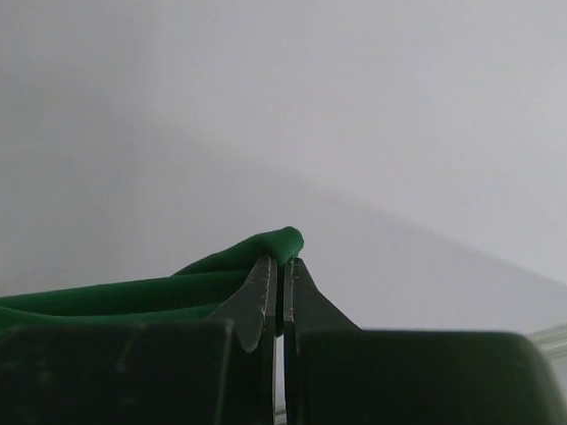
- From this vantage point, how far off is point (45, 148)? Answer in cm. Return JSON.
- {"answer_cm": 51.0}
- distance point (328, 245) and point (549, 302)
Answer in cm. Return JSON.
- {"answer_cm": 36.6}
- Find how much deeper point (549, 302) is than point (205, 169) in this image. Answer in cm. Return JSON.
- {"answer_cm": 9.3}
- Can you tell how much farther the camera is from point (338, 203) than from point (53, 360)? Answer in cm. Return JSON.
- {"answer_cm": 50.7}
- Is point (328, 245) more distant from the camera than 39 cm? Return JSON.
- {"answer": true}
